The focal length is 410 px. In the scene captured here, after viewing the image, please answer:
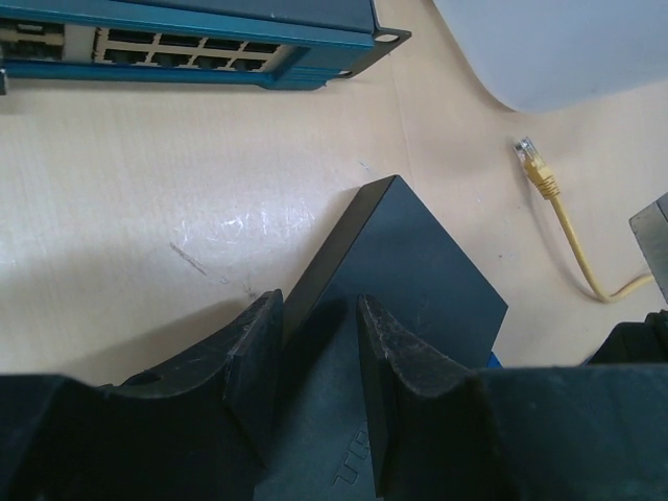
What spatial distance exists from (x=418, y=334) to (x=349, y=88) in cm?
12.0

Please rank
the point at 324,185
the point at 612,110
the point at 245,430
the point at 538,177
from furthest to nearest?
the point at 612,110, the point at 538,177, the point at 324,185, the point at 245,430

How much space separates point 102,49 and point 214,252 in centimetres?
7.3

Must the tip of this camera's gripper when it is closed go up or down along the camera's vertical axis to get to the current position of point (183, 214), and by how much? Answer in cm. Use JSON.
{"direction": "up", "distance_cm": 3.1}

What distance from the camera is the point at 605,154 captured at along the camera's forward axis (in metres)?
0.352

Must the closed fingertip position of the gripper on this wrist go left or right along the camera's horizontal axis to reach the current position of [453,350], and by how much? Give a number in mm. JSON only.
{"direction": "right", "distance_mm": 59}

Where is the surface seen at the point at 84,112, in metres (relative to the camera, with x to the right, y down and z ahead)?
(-0.083, -0.047, 0.132)

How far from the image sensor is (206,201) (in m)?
0.153

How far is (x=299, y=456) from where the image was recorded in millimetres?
141

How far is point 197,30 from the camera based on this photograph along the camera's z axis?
114 mm

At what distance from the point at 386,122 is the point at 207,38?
10.5cm

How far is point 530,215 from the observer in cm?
27.8

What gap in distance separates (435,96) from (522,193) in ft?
0.311

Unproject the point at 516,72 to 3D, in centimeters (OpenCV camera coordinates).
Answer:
(10.0, -10.3, 22.7)

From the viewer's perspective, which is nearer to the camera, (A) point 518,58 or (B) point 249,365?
(B) point 249,365

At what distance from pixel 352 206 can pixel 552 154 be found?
0.197 m

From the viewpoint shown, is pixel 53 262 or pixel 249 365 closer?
pixel 249 365

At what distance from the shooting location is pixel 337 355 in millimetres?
152

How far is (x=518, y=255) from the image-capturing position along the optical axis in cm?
26.6

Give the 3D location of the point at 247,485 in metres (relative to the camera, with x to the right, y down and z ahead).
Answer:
(-0.021, 0.053, 0.094)

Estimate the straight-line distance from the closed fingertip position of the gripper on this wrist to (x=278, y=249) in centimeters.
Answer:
3.3

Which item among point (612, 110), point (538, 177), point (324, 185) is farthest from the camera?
point (612, 110)

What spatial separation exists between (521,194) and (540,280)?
0.060 m

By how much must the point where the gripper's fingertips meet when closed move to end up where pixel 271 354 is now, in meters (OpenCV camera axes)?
(-0.014, 0.014, -0.024)

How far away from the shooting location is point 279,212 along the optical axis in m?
0.170

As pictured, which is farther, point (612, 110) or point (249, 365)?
point (612, 110)

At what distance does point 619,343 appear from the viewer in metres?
0.145
